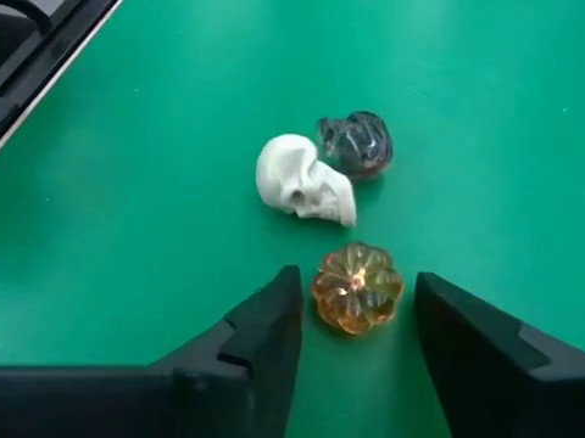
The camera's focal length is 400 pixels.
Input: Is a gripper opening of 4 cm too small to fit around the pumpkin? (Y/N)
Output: N
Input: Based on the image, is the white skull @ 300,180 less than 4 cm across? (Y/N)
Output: Y
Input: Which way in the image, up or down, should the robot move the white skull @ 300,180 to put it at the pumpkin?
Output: Down
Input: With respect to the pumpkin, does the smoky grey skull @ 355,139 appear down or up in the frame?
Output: Up
